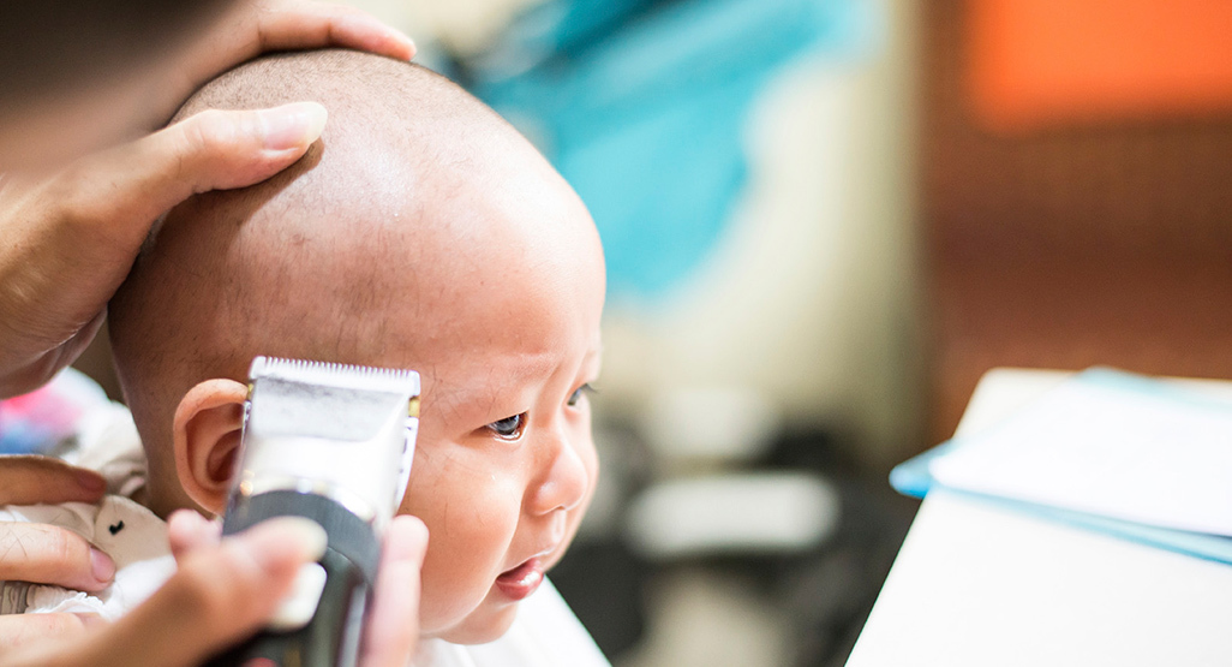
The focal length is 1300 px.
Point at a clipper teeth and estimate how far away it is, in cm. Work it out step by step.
Pixel: (334, 374)
Opposite edges: (251, 367), (418, 381)
Span in pixels = sqrt((418 - 251)**2 + (381 - 367)**2) = 168 px
True span ~ 4.4 cm
Distance = focal length * true span / span in pixels = 1300 * 4.4 / 168 = 34.0 cm
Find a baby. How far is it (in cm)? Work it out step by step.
Pixel: (389, 297)
Opposite edges: (202, 90), (597, 657)
Span in pixels = sqrt((597 - 202)**2 + (657 - 90)**2) = 691 px
True span ~ 20.7 cm
Distance = focal length * true span / span in pixels = 1300 * 20.7 / 691 = 38.9 cm
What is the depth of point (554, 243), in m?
0.41
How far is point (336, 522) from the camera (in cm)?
29.7
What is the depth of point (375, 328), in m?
0.37
